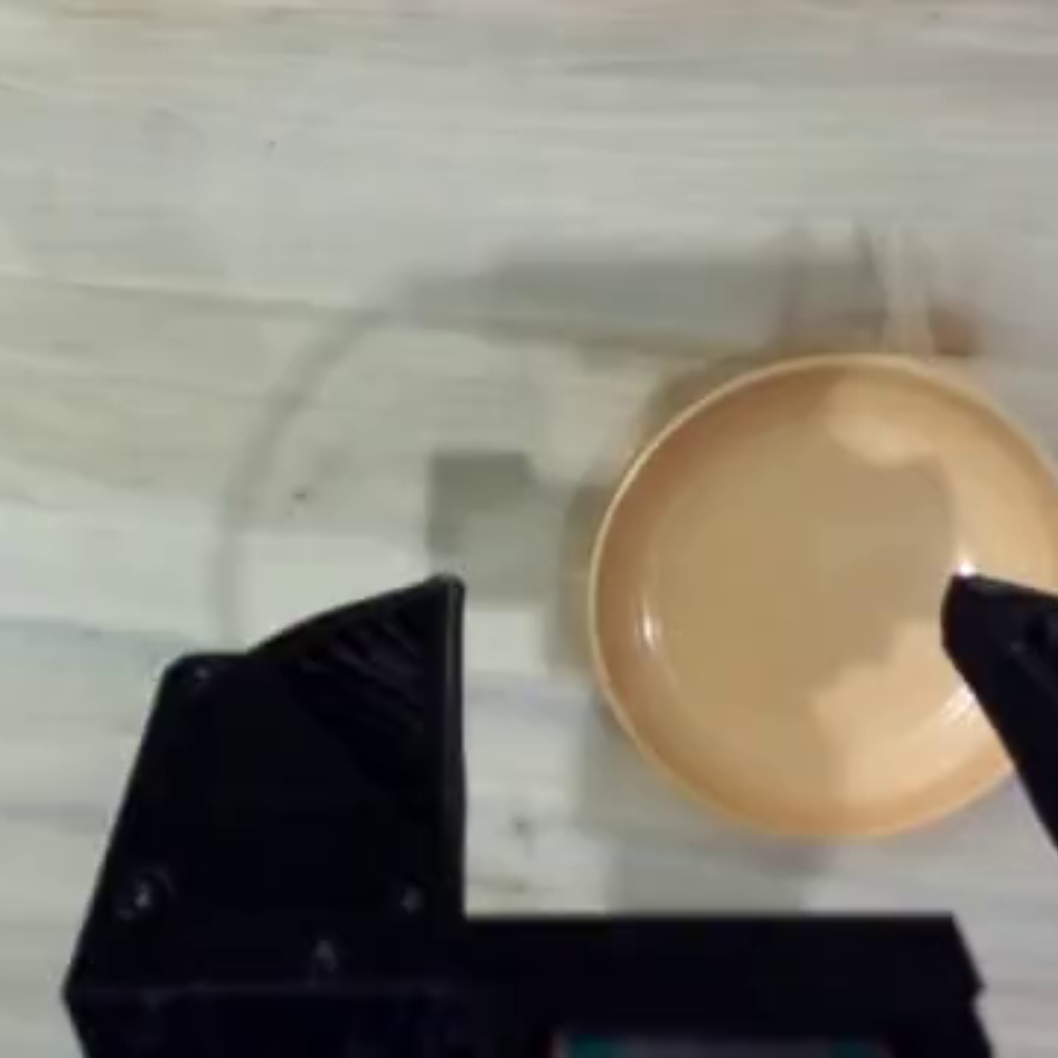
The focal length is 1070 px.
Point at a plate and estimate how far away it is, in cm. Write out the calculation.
Position in the image: (836, 586)
Endpoints: (726, 813), (939, 364)
Apparent size = √((939 − 726)² + (813 − 364)²) = 497 px
True size ≈ 18.7 cm
Depth = focal length × true size / apparent size = 1070 × 18.7 / 497 = 40.3 cm
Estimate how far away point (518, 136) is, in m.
0.414
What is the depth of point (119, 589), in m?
0.450
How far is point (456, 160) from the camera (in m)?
0.418
